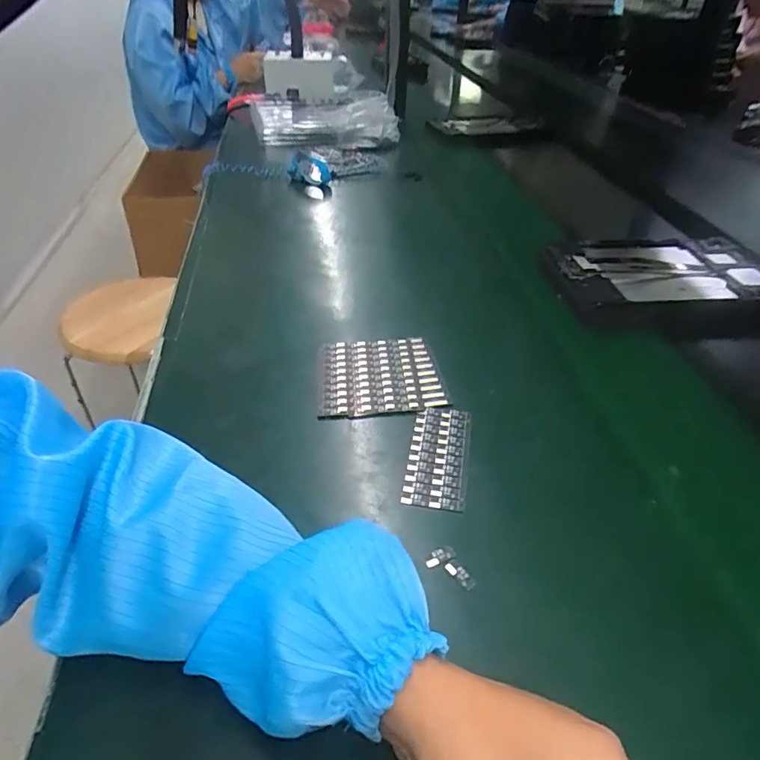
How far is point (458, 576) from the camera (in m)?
0.315
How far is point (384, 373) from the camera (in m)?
0.461
